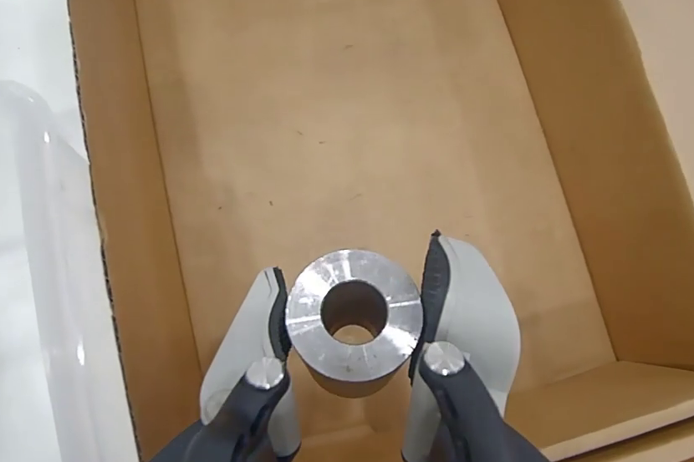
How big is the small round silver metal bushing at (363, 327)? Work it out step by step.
Physical size ≈ 3.8 cm
Edges: (304, 269), (401, 365)
Size in the image = √((401 − 304)² + (365 − 269)²) = 136 px
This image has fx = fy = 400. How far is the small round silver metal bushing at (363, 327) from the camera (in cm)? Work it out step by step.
Depth = focal length × physical size / size in the image = 400 × 3.8 / 136 = 11.2 cm
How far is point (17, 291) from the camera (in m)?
0.19
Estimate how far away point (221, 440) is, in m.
0.07
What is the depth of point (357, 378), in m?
0.10
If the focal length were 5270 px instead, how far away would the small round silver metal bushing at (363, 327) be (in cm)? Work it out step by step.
Depth = focal length × physical size / size in the image = 5270 × 3.8 / 136 = 147.2 cm
